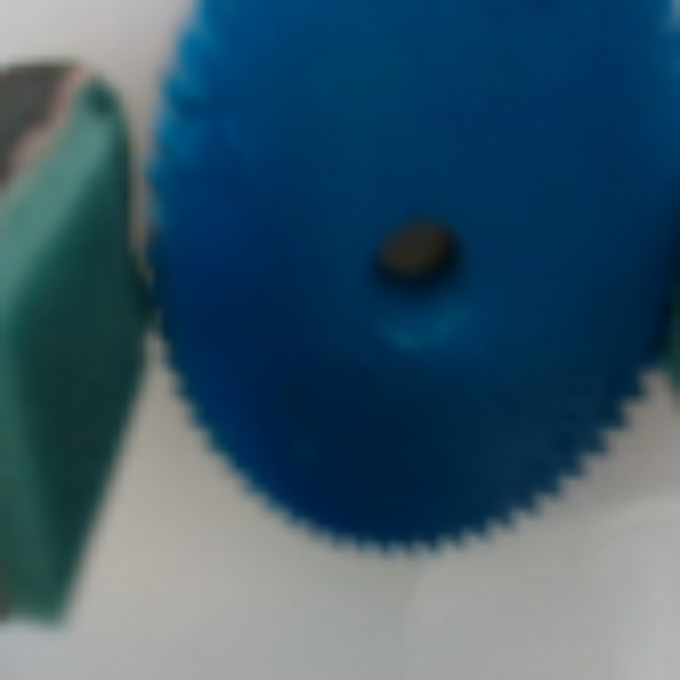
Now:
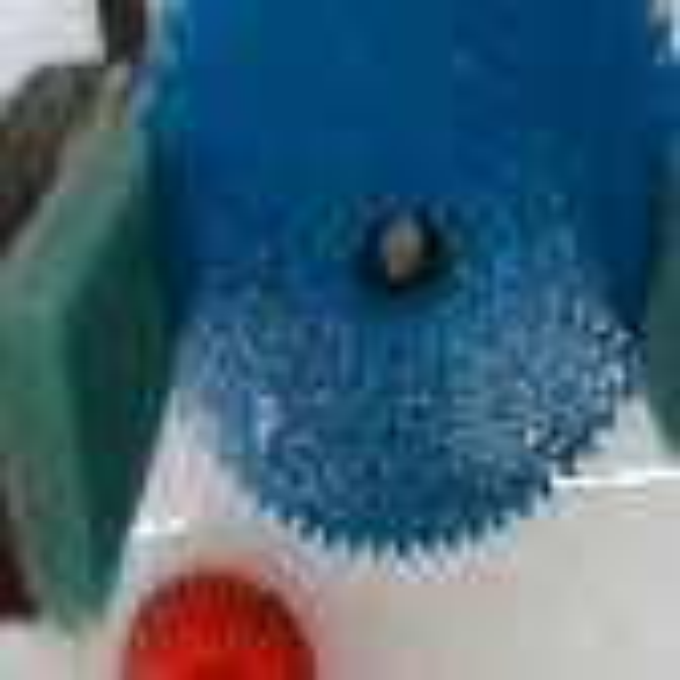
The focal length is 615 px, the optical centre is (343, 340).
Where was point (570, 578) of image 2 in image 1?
out of view
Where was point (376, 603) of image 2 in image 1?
out of view
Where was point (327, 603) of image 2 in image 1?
out of view
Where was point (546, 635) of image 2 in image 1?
out of view
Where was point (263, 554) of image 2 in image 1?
out of view
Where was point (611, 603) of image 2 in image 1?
out of view
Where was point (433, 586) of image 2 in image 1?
out of view
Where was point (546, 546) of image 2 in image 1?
out of view
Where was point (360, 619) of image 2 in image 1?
out of view
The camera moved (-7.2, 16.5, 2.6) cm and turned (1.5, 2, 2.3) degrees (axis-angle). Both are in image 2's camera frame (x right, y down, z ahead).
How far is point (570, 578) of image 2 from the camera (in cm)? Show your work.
In image 1: out of view, so can't triangulate
Estimated depth ≈ 37.3 cm
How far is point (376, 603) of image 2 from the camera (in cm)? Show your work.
In image 1: out of view, so can't triangulate
Estimated depth ≈ 37.1 cm
